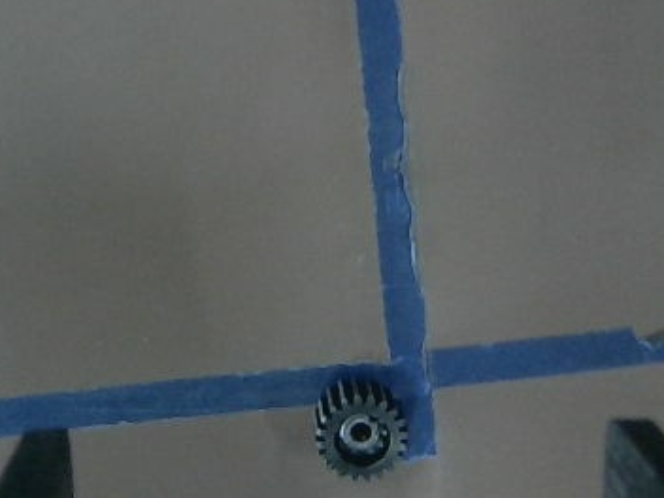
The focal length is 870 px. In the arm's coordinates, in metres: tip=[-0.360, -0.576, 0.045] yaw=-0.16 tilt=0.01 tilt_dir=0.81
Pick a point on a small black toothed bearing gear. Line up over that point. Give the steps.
Small black toothed bearing gear: at (361, 419)
Where the gripper would land: (314, 345)
Error right in the image: about 0.011 m
Error up in the image: about -0.016 m
Image right, in the arm's axes = (cos(yaw), sin(yaw)) = (cos(-0.16), sin(-0.16)) = (0.987, -0.159)
Image up, in the arm's axes = (-sin(yaw), cos(yaw)) = (0.159, 0.987)
Move = error right * image right + error up * image up = 0.011 * (0.987, -0.159) + (-0.016) * (0.159, 0.987) = (0.008, -0.018) m
Goal = tip + move = (-0.360, -0.576) + (0.008, -0.018) = (-0.352, -0.594) m
Distance to move = sqrt(0.008^2 + (-0.018)^2) = 0.01970 m
Lined up before the move (within 0.02 m)? 0.01970 < 0.02, so yes
